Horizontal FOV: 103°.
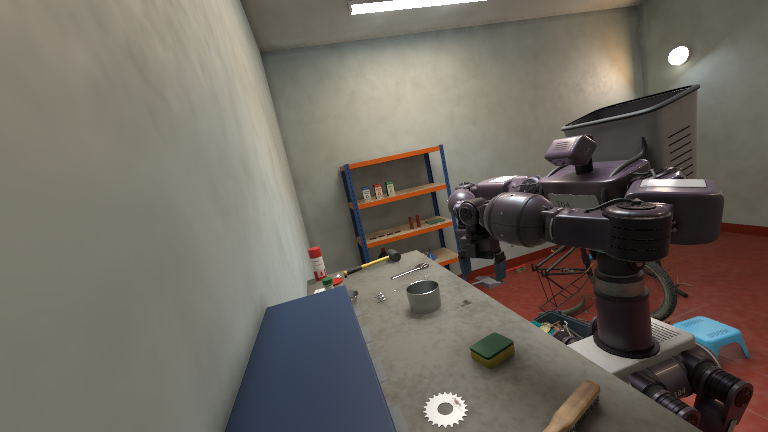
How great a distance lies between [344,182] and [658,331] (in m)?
2.421

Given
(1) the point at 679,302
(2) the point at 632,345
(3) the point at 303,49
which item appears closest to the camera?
(2) the point at 632,345

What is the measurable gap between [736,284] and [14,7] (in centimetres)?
366.3

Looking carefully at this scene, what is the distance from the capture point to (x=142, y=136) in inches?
11.62

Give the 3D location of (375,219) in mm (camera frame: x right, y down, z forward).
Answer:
(-85, 35, 3091)

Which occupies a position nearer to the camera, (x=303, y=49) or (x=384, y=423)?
(x=384, y=423)

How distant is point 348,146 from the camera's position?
9.685ft

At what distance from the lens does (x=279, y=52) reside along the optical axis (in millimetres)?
2725

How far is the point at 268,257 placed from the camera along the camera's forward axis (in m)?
0.770

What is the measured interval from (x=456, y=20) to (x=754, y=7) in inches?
101.01

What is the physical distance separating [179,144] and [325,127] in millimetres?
2626

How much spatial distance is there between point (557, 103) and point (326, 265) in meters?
3.070

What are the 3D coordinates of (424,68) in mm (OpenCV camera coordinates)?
(400, -1455, 3044)

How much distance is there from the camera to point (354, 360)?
0.375m

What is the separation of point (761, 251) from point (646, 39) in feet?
8.185

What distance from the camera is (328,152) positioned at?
2.915 m

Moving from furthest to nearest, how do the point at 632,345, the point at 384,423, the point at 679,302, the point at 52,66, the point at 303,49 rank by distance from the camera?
the point at 303,49 > the point at 679,302 > the point at 632,345 > the point at 384,423 > the point at 52,66

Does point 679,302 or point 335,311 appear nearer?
point 335,311

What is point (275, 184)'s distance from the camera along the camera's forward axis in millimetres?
1335

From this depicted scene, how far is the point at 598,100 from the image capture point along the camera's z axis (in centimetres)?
356.1

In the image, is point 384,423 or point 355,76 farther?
point 355,76

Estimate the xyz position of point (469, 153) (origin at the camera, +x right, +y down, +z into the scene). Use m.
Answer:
(0.901, -0.659, 3.254)

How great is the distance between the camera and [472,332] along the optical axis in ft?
2.943
